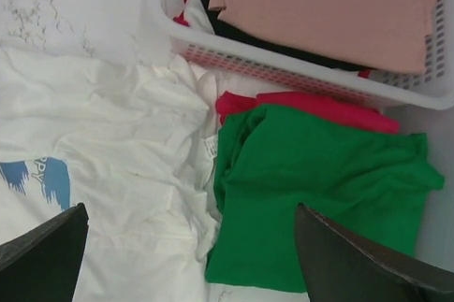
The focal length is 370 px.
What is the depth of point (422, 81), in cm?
41.7
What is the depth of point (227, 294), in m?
0.392
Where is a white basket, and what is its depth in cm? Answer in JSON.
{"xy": [437, 89], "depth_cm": 40.0}
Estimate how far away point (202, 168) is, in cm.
41.8
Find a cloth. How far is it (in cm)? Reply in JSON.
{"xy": [284, 158], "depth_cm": 38.2}
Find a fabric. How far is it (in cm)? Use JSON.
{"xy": [358, 4], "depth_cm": 39.6}
